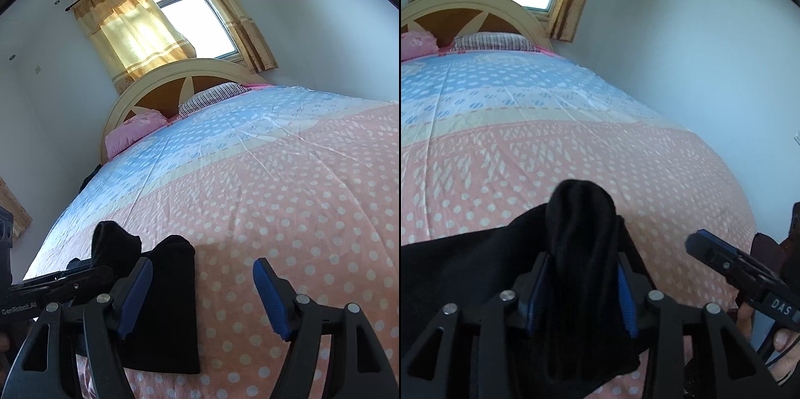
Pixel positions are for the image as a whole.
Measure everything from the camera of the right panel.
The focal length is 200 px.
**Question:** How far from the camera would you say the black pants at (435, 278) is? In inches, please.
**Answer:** approx. 3.7 in

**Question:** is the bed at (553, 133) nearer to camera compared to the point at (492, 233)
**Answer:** no

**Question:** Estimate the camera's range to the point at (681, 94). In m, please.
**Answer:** approx. 1.273 m

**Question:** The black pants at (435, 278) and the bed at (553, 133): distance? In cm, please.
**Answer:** approx. 30.6 cm

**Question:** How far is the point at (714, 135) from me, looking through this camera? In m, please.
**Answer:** approx. 1.169 m

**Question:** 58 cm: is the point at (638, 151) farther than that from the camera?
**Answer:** no

